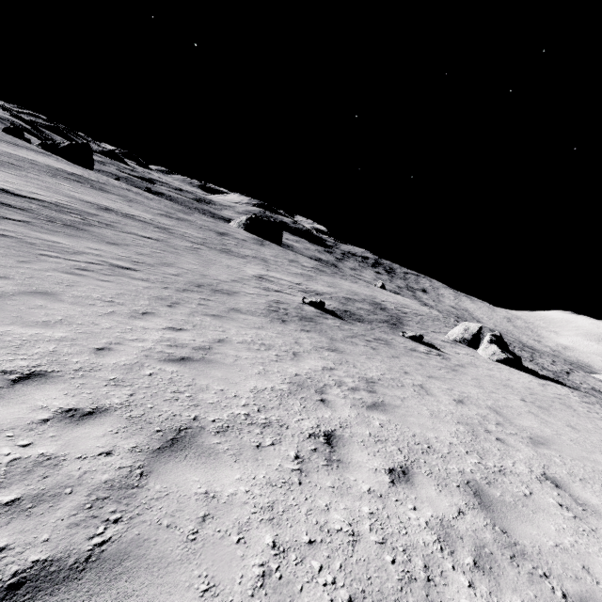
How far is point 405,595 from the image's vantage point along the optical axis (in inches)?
96.0

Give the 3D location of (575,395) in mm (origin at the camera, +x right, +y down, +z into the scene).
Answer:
(17023, 5869, 18688)

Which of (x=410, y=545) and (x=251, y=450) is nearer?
(x=410, y=545)

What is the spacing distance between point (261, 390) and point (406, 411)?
11.3ft

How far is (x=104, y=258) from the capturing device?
12.2 m

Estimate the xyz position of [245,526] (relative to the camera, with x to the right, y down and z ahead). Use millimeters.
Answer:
(-493, 1985, 2652)

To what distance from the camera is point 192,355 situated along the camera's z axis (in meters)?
6.21

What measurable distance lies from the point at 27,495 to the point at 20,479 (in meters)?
0.22

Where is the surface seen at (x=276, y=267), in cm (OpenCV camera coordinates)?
(-265, -354, 3195)

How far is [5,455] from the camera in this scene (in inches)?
106

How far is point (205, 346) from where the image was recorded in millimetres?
6938

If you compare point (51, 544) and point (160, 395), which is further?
point (160, 395)

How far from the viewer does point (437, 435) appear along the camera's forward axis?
5918 millimetres

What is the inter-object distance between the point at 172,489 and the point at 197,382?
2.36 meters

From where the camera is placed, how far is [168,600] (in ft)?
6.41

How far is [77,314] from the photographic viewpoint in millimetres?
6414

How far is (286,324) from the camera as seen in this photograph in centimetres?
1211

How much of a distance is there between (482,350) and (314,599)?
26.1m

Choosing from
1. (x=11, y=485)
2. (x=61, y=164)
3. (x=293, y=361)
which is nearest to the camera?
(x=11, y=485)

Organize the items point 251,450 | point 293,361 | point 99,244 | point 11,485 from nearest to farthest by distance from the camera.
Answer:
point 11,485, point 251,450, point 293,361, point 99,244

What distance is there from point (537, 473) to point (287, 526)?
523cm

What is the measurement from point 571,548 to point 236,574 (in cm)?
403

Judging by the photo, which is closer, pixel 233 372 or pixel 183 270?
pixel 233 372
